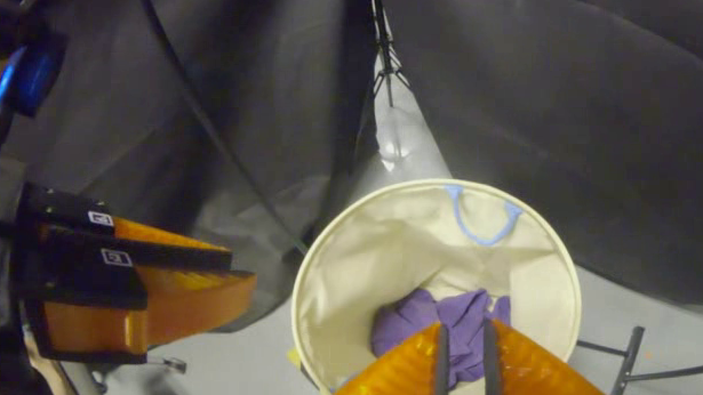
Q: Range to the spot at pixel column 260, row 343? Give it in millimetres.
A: 931 millimetres or so.
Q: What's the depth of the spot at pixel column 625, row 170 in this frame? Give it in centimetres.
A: 46.3 centimetres or so.
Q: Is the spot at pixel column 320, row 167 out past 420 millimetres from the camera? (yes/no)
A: yes
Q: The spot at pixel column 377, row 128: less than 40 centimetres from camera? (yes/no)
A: no
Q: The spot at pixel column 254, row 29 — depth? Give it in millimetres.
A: Depth: 557 millimetres.
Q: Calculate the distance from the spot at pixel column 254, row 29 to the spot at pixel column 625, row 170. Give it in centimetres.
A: About 68.6 centimetres.
